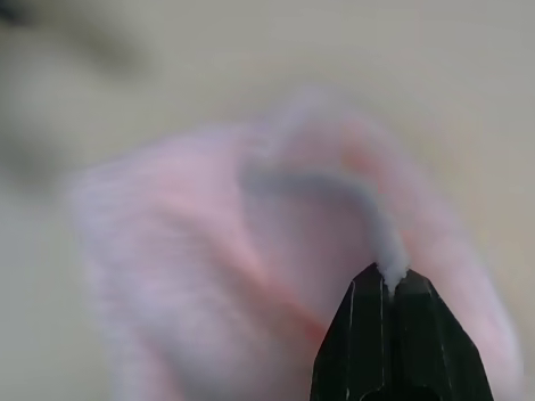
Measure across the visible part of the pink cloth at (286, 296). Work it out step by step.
Actual span ~ 13.5 cm
Edges: (111, 360), (463, 233)
Span in the image = sqrt((463 - 111)**2 + (360 - 233)**2) = 374 px
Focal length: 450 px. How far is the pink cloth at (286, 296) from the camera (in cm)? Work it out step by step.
Depth = focal length * actual span / span in the image = 450 * 13.5 / 374 = 16.2 cm
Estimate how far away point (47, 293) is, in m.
0.17
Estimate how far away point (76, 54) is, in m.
0.22
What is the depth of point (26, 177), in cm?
19.3
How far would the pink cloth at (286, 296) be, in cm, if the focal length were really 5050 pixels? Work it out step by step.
Depth = focal length * actual span / span in the image = 5050 * 13.5 / 374 = 182.3 cm
